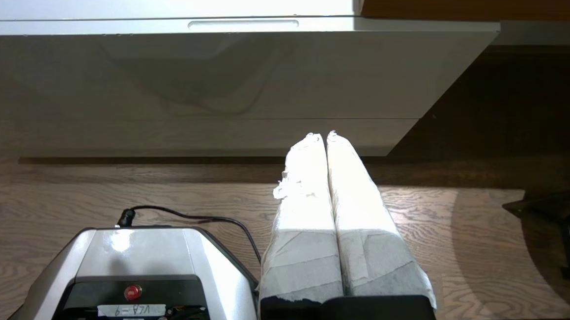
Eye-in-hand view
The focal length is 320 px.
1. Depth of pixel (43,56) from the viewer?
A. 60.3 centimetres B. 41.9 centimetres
B
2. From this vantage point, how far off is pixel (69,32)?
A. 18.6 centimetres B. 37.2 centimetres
B
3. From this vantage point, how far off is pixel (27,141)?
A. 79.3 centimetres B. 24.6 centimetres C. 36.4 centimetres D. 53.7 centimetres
A
